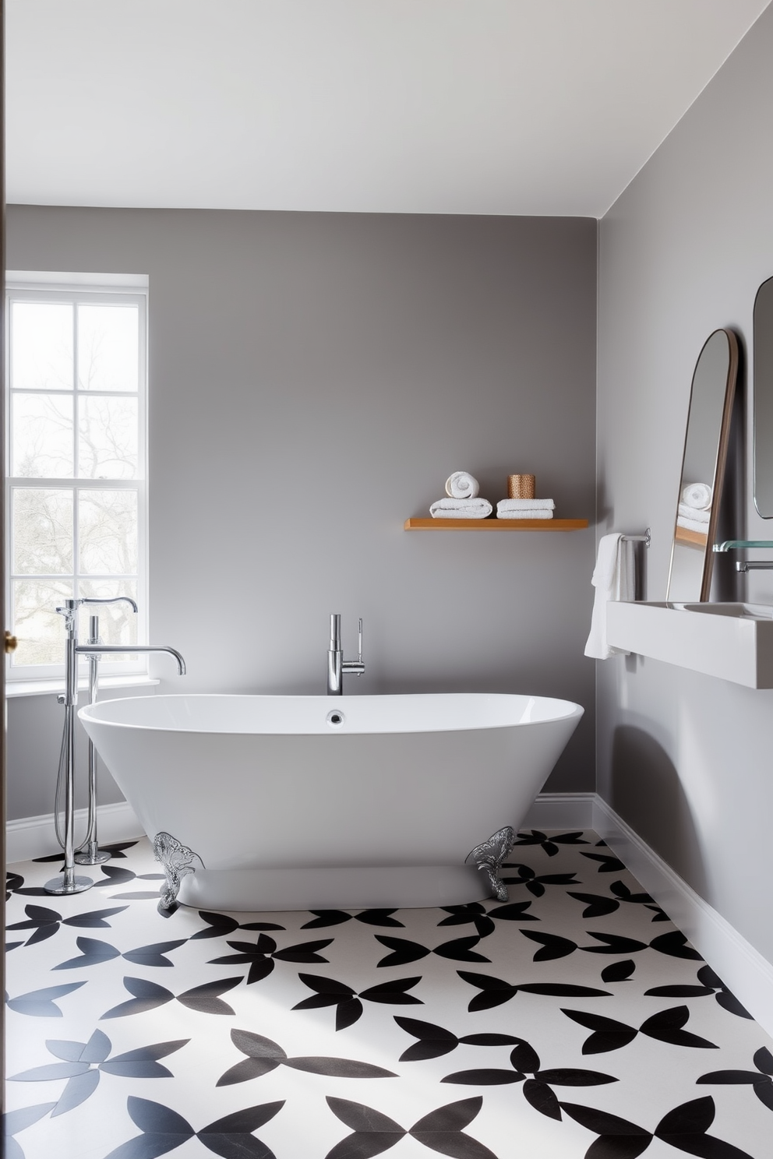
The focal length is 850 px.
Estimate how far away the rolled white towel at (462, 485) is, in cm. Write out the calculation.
Edges: (444, 485), (479, 485)
Physical size ~ 14.7 cm
Size in pixels = 479 - 444 = 35 px
Depth = focal length * physical size / size in pixels = 850 * 14.7 / 35 = 357.0 cm
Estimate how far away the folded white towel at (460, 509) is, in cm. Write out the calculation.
Edges: (429, 508), (492, 508)
Physical size ~ 26.8 cm
Size in pixels = 492 - 429 = 63 px
Depth = focal length * physical size / size in pixels = 850 * 26.8 / 63 = 361.6 cm
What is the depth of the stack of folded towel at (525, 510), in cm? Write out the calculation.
Edges: (496, 508), (554, 508)
Physical size ~ 24.4 cm
Size in pixels = 554 - 496 = 58 px
Depth = focal length * physical size / size in pixels = 850 * 24.4 / 58 = 357.6 cm
